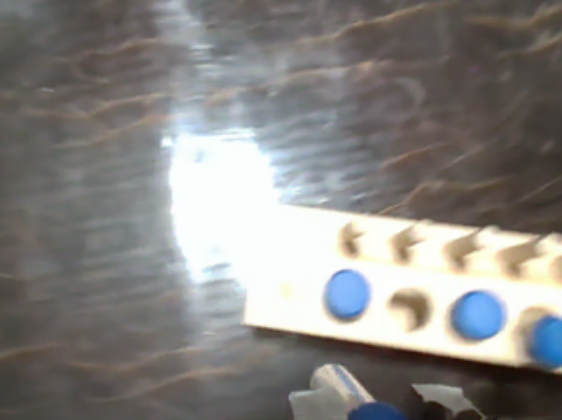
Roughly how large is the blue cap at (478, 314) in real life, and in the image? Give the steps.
Real size ~ 2.2 cm
Edges: (460, 333), (497, 296)
Apparent size = sqrt((497 - 460)**2 + (333 - 296)**2) = 52 px
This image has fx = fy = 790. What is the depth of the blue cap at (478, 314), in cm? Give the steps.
Distance from the camera = focal length * real size / apparent size = 790 * 2.2 / 52 = 33.4 cm
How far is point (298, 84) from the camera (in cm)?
45.5
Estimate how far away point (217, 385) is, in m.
0.443
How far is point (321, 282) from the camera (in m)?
0.363
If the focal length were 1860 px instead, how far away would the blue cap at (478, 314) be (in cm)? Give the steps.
Distance from the camera = focal length * real size / apparent size = 1860 * 2.2 / 52 = 78.7 cm
